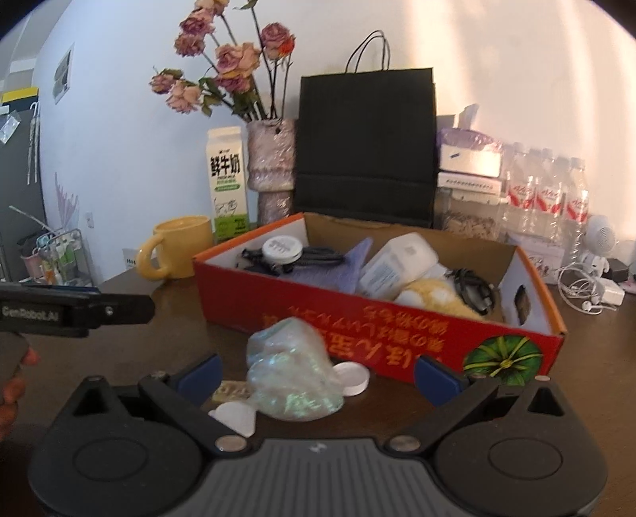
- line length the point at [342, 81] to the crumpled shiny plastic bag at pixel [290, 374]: 497 millimetres.
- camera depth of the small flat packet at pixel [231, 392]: 196 millimetres.
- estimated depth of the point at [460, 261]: 372 millimetres.
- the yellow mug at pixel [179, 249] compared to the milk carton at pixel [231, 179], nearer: The yellow mug.
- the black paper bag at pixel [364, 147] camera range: 463 millimetres.
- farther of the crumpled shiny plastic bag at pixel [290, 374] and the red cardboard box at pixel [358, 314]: The red cardboard box.
